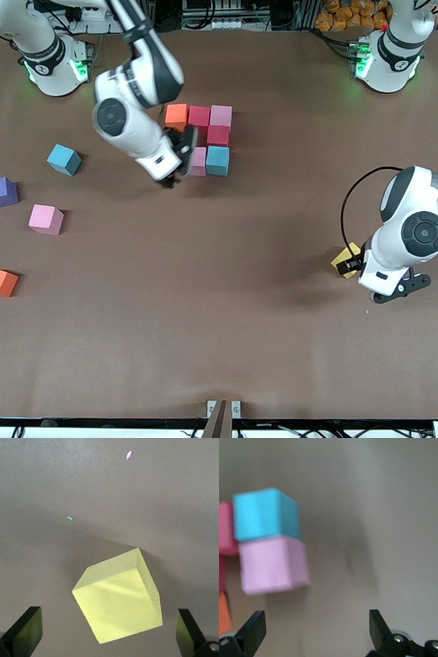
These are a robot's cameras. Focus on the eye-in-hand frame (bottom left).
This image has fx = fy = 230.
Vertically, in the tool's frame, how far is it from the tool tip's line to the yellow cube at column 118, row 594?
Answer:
Up: 0.2 in
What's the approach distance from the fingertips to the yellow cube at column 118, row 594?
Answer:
1.5 in
